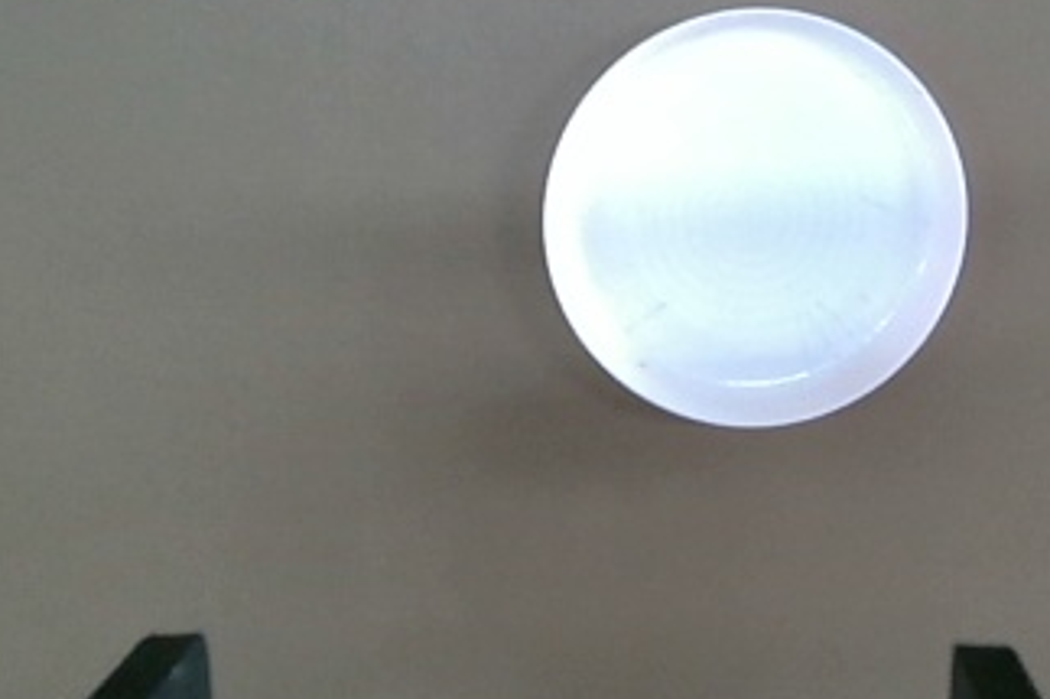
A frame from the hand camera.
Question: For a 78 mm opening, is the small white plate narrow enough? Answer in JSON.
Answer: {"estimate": false}

